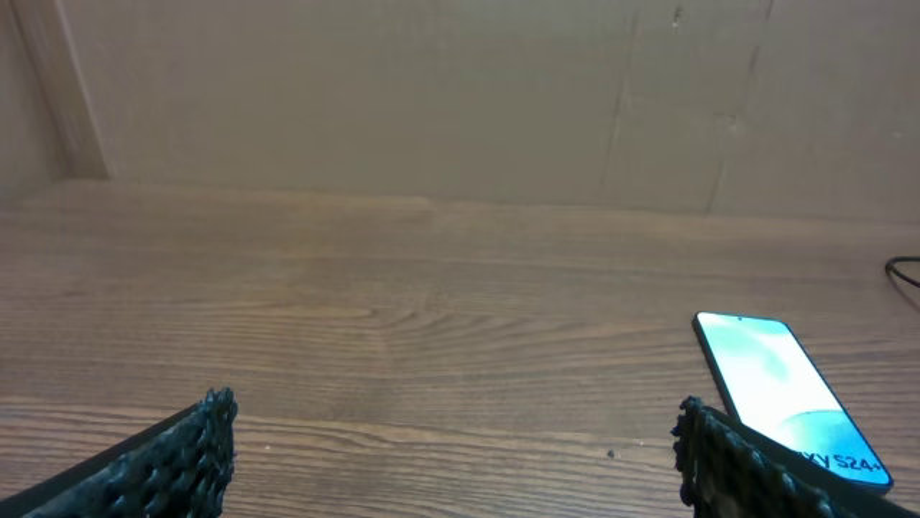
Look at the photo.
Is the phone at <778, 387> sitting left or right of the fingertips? right
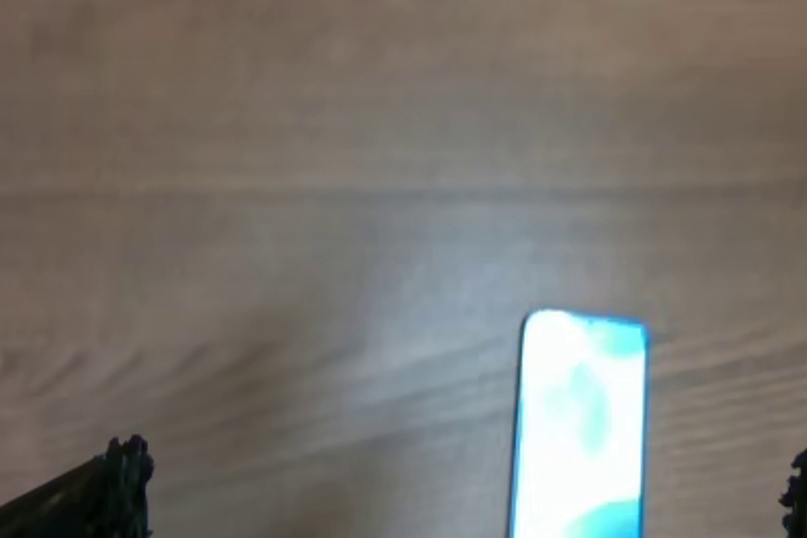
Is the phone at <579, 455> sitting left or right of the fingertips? right
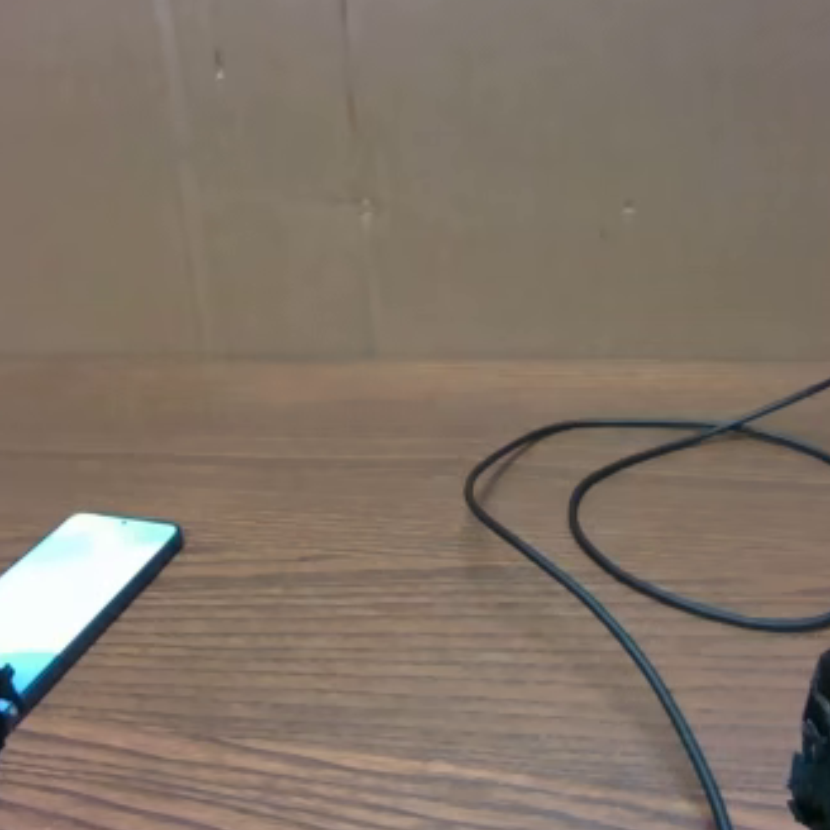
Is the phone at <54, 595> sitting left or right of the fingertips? left
